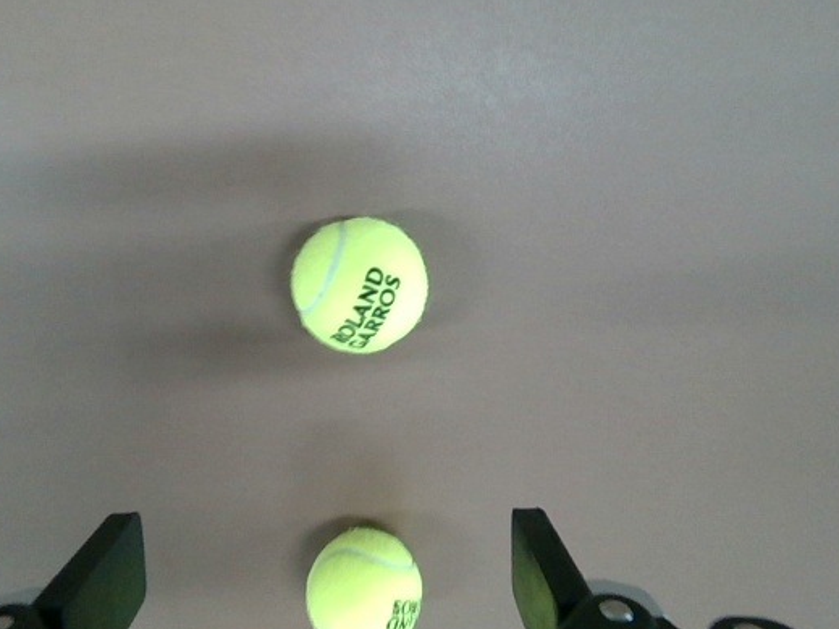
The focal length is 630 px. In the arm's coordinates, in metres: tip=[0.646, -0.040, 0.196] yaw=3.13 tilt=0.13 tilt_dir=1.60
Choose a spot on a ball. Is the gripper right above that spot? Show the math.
Ball: pixel (362, 594)
Going straight down, the gripper lands at: (341, 344)
Gap right in the picture ≈ 0.008 m
Gap up in the picture ≈ -0.146 m
Picture right, in the arm's axes = (cos(yaw), sin(yaw)) = (cos(3.13), sin(3.13)) = (-1.000, 0.012)
Picture up, in the arm's axes = (-sin(yaw), cos(yaw)) = (-0.012, -1.000)
Move = gap right × picture right + gap up × picture up = 0.008 × (-1.000, 0.012) + (-0.146) × (-0.012, -1.000) = (-0.006, 0.146) m
Goal = tip + move = (0.646, -0.040) + (-0.006, 0.146) = (0.640, 0.106) m
Length of the move = √((-0.006)² + 0.146²) = 0.146 m
Lined up (within 0.02 m)? 0.146 ≥ 0.02, so no
